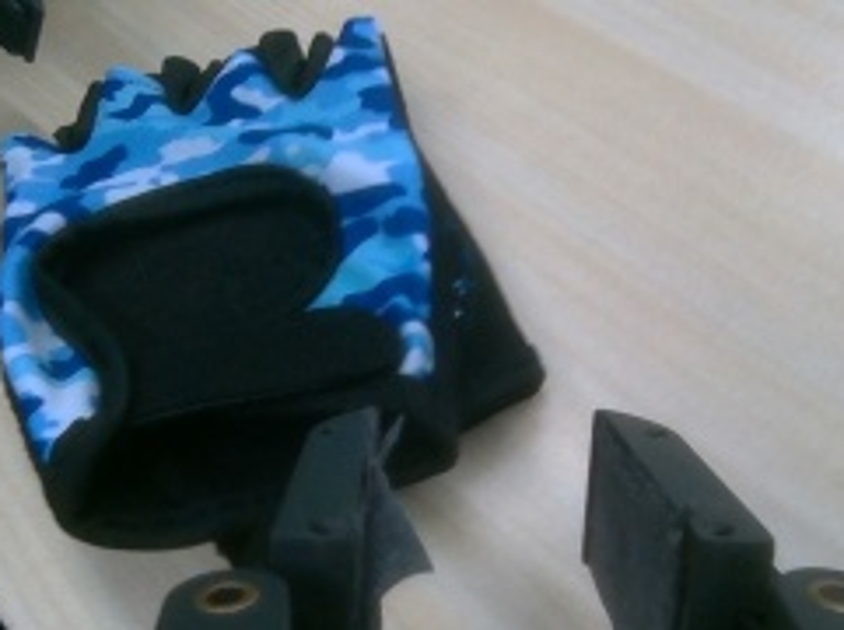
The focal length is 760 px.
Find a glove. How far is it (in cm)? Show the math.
Location: (243, 285)
Edges: (0, 351), (457, 219)
Span in the image = sqrt((457 - 0)**2 + (351 - 219)**2) = 476 px
Real span ~ 8.4 cm
Depth = focal length * real span / span in the image = 760 * 8.4 / 476 = 13.4 cm
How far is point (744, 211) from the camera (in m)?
0.164
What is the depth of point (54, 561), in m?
0.149
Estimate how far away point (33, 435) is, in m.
0.121
